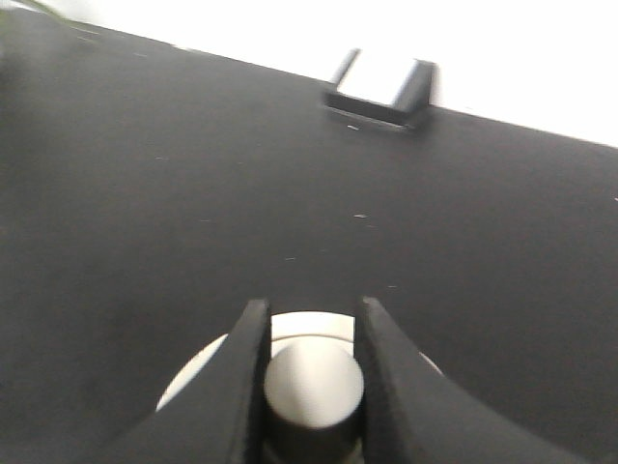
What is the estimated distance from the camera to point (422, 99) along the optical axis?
701 millimetres

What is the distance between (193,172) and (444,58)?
0.396 metres

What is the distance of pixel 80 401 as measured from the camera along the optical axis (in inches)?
14.06

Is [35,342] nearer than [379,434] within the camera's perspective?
No

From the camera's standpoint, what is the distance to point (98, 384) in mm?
369

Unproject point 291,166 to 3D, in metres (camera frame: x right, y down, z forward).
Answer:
(-0.026, -0.064, 0.616)

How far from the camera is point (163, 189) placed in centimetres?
58.5

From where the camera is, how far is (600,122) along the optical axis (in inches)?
24.42

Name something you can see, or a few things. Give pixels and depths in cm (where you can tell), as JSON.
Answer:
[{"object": "round central knob", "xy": [315, 385], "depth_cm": 9.9}, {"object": "off-white lid", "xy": [306, 329]}, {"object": "socket box", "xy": [379, 89], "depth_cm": 70.6}]

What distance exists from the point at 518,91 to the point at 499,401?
0.464m

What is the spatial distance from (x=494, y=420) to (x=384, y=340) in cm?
3.0

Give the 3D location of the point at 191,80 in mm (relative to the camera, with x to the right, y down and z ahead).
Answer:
(-219, -249, 878)

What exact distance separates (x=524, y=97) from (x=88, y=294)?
593 mm

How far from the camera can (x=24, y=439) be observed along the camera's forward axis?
33.5cm

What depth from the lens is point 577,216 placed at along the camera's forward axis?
0.511 m

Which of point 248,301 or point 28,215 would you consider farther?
point 28,215

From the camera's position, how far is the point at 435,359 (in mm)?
374

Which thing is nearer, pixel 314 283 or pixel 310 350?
pixel 310 350
